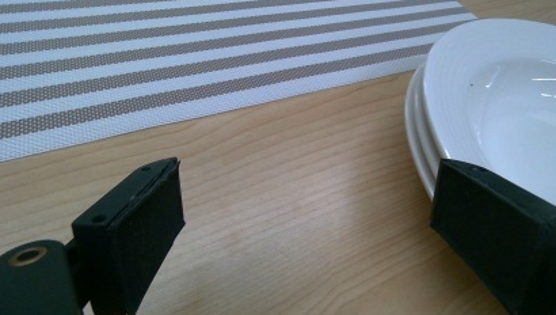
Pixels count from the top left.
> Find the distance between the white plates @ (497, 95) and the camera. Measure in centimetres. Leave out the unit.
17.9
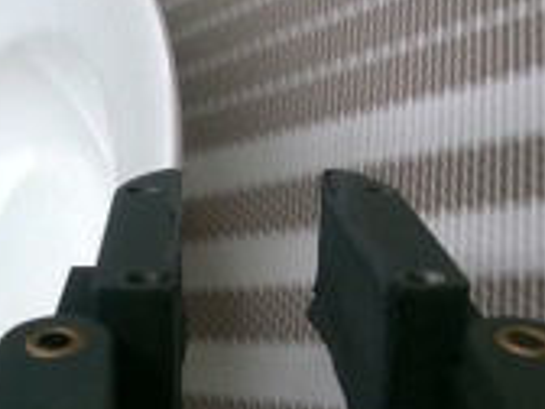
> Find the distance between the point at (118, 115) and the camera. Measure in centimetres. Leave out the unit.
15.5
